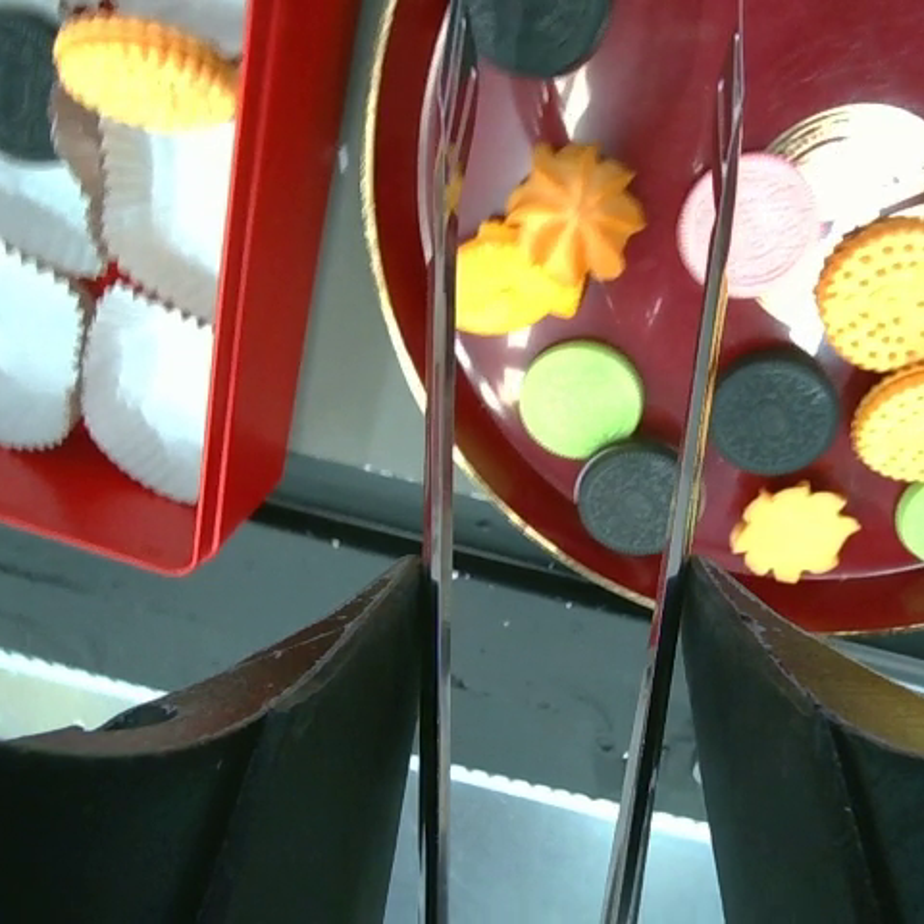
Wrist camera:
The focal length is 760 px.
Would the black cookie at (x=776, y=403) survive a crop that discards the right half of the image?
A. yes
B. no
B
If the robot was trying to centre the black cookie at (x=776, y=403), did its aim overshoot to the right?
A. no
B. yes
A
